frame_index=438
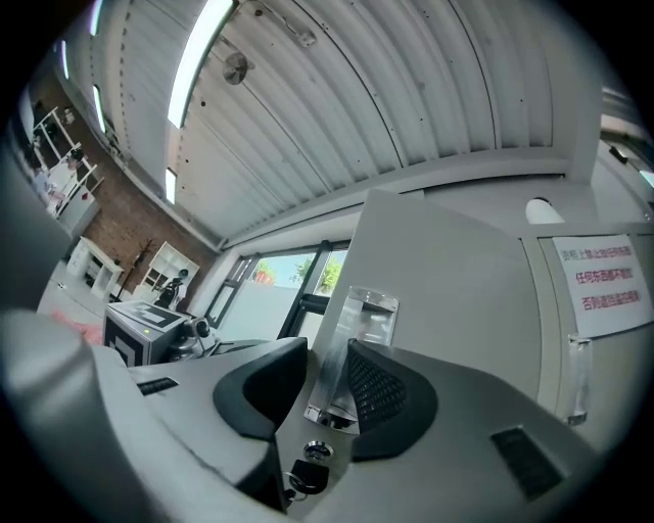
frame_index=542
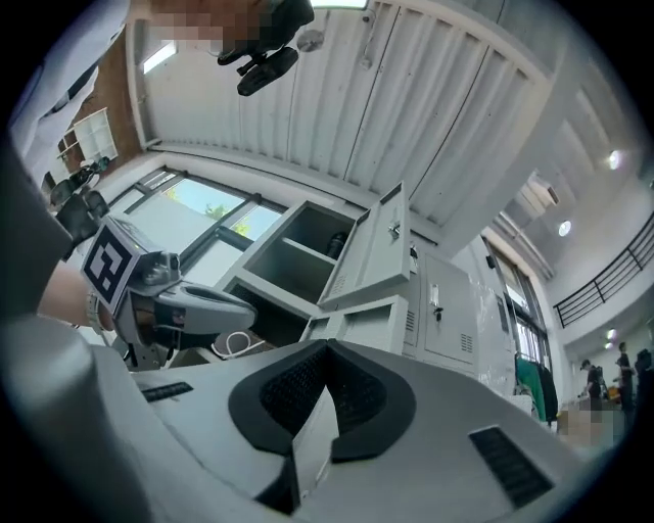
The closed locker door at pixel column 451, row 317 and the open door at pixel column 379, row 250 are 0.4 metres apart.
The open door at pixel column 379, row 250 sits 0.3 metres from the camera.
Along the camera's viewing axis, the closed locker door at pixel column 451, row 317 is 0.4 metres out.
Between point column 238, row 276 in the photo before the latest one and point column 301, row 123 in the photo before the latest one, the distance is 2.8 metres.
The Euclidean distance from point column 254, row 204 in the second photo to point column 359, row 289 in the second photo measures 1.8 metres.
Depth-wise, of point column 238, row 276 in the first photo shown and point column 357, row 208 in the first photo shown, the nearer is point column 357, row 208 in the first photo shown.
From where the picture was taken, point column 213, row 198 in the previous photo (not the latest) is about 2.3 metres away.
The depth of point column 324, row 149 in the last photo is 1.4 metres.
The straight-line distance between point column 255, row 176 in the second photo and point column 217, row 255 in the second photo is 1.0 metres.
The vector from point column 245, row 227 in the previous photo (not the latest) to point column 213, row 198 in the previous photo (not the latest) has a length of 0.8 metres.
